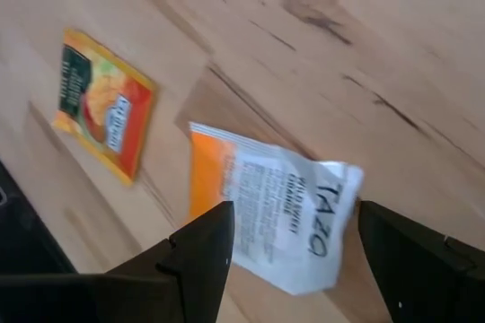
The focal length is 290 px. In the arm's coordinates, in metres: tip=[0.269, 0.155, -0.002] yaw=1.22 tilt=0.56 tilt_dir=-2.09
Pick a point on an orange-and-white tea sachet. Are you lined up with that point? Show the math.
Orange-and-white tea sachet: pixel (278, 225)
Where the gripper would land: (320, 198)
Gap right in the image ~ -0.019 m
Gap up in the image ~ -0.016 m
Image right, in the arm's axes = (cos(yaw), sin(yaw)) = (cos(1.22), sin(1.22)) = (0.344, 0.939)
Image up, in the arm's axes = (-sin(yaw), cos(yaw)) = (-0.939, 0.344)
Move = gap right * image right + gap up * image up = -0.019 * (0.344, 0.939) + (-0.016) * (-0.939, 0.344) = (0.008, -0.023) m
New position = tip + move = (0.269, 0.155) + (0.008, -0.023) = (0.277, 0.132) m
Length of the move = sqrt(0.008**2 + (-0.023)**2) = 0.024 m
Lined up (within 0.02 m)? 0.024 >= 0.02, so no
